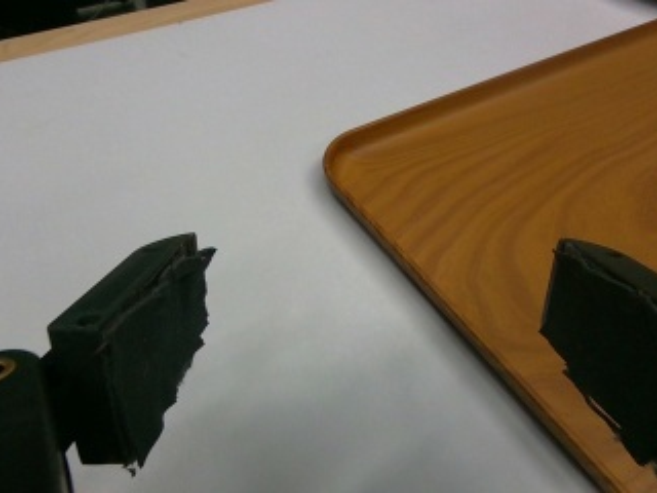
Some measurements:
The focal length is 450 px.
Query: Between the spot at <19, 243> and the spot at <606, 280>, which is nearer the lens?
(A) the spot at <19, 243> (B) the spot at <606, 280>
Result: (B) the spot at <606, 280>
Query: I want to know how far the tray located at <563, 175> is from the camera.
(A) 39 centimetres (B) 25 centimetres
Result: (B) 25 centimetres
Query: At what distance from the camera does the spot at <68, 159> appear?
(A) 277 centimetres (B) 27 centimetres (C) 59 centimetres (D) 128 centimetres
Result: (B) 27 centimetres
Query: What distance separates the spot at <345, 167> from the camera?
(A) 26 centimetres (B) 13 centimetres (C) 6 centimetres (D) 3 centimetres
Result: (A) 26 centimetres
